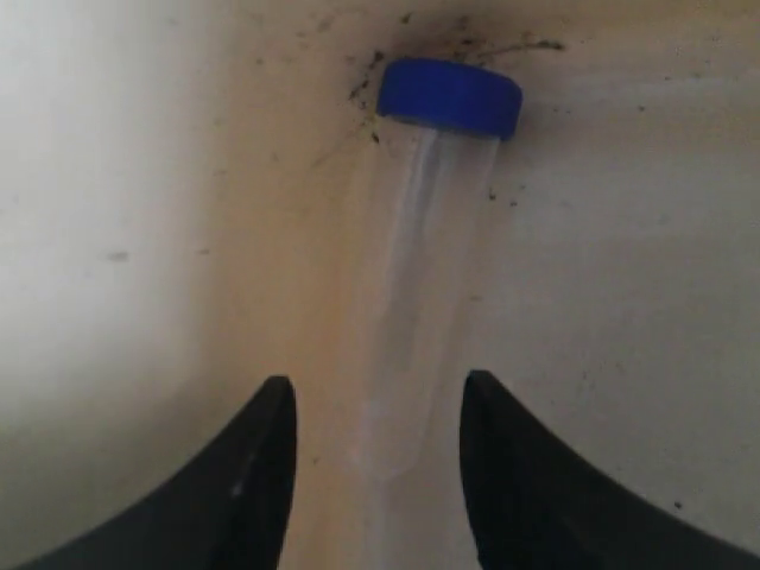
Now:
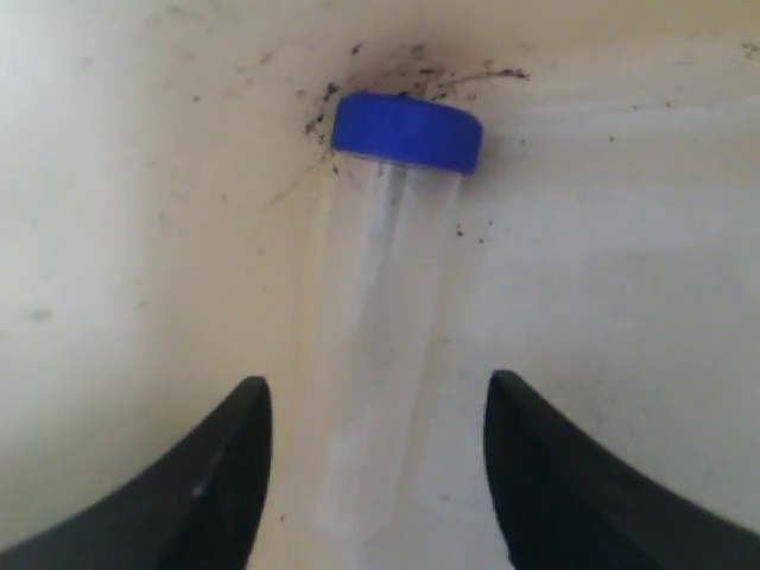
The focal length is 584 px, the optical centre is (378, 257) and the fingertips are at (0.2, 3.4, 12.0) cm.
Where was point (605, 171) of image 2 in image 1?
[632, 143]
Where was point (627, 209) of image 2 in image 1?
[652, 179]
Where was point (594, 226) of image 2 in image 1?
[620, 195]
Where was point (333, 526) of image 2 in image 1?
[363, 467]
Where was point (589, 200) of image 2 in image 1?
[616, 170]
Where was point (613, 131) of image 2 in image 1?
[643, 101]
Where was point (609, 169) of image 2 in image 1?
[637, 140]
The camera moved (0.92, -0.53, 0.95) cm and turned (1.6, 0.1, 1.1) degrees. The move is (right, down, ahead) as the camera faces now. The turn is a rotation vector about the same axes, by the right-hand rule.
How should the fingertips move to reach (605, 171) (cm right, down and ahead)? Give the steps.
Match in image 1: (632, 143)
Lens distortion: small
Corrected for the turn = (632, 143) rotated by (-1.6, -0.1, -1.1) degrees = (627, 155)
Disparity in x = 627 - 605 = 22 px
Pixels from centre = 627 - 378 = 249 px
Depth = (focal length * move right - pixels from centre * move ahead) / disparity = (584 * 0.92 - 249 * 0.95) / 22 = (537.28 - 236.55) / 22 = 300.73 / 22 = 13.7 cm
Right of the camera = (x - centre x) * depth / focal length = (605 - 378) * 13.7 / 584 = 5.3 cm
Down from the camera = (y - centre y) * depth / focal length = (171 - 257) * 13.7 / 584 = -2.0 cm
From the fingertips = (right, down, depth) - fingertips = (5.3, -2.0, 13.7) - (0.2, 3.4, 12.0) = (5.1, -5.4, 1.7) cm
Between the fingers? no
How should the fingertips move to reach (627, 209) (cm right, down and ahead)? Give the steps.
Match in image 1: (652, 179)
Lens distortion: small
Corrected for the turn = (652, 179) rotated by (-1.6, -0.1, -1.1) degrees = (648, 190)
Disparity in x = 648 - 627 = 21 px
Pixels from centre = 648 - 378 = 270 px
Depth = (focal length * move right - pixels from centre * move ahead) / disparity = (584 * 0.92 - 270 * 0.95) / 21 = (537.28 - 256.5) / 21 = 280.78 / 21 = 13.4 cm
Right of the camera = (x - centre x) * depth / focal length = (627 - 378) * 13.4 / 584 = 5.7 cm
Down from the camera = (y - centre y) * depth / focal length = (209 - 257) * 13.4 / 584 = -1.1 cm
From the fingertips = (right, down, depth) - fingertips = (5.7, -1.1, 13.4) - (0.2, 3.4, 12.0) = (5.5, -4.5, 1.4) cm
Between the fingers? no
